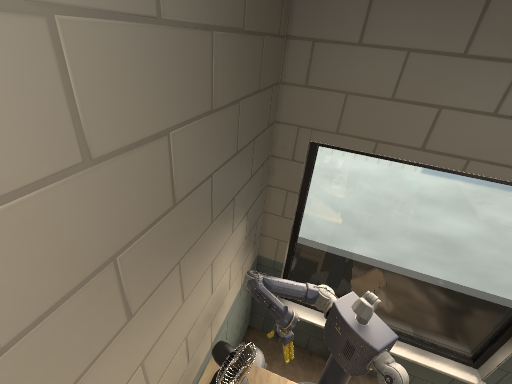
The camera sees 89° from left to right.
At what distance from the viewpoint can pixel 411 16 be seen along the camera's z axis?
1.16 m

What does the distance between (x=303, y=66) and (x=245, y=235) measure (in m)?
1.02

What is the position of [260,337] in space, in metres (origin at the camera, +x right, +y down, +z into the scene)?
(0.045, 1.451, 2.599)

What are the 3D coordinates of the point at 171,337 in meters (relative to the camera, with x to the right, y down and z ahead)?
(-0.312, 0.538, 0.963)

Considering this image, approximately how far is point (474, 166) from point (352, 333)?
41.70 inches

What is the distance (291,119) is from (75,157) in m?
1.29

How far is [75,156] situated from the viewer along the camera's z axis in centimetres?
42.7

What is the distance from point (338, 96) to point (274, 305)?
3.691 ft

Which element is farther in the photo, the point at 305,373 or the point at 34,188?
the point at 305,373

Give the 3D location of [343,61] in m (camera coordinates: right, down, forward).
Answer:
(0.446, -0.666, 1.330)

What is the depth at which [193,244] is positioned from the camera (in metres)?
0.94

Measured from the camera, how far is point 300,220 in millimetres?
1971

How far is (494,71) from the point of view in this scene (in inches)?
45.41

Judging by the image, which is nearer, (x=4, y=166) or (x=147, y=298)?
(x=4, y=166)

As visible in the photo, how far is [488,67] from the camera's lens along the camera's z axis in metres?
1.15

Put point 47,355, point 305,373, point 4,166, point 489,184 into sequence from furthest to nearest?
point 489,184 > point 305,373 > point 47,355 > point 4,166

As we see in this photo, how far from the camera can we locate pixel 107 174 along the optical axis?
19.54 inches

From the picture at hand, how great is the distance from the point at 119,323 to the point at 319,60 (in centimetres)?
141.2

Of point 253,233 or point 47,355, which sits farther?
point 253,233

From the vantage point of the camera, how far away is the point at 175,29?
0.57 m

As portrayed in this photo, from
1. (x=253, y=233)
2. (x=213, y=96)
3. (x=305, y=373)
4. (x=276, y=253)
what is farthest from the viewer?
(x=305, y=373)

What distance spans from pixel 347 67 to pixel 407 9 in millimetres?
321

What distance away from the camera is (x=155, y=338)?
0.85m
